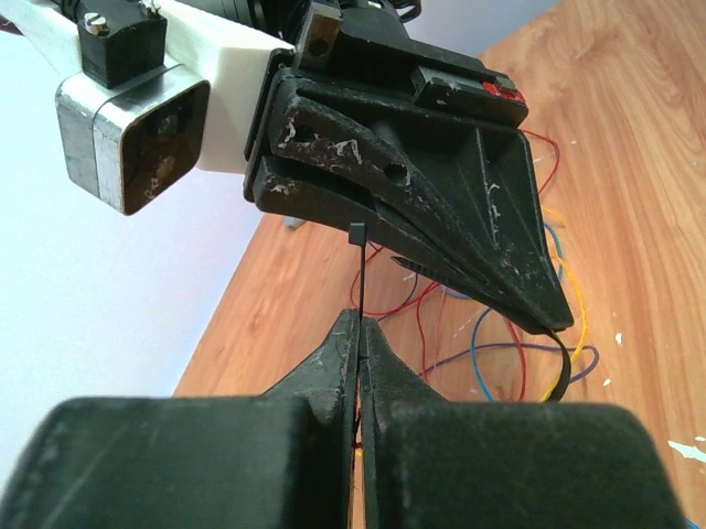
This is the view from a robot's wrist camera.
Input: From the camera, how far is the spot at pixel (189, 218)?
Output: 730 mm
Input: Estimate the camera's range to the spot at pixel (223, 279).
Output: 740 mm
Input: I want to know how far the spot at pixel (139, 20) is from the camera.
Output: 120 mm
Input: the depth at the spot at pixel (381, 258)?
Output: 446 mm
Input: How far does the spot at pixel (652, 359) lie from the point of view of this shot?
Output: 215 mm
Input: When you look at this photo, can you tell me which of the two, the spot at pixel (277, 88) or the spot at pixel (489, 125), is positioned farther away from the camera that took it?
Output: the spot at pixel (489, 125)
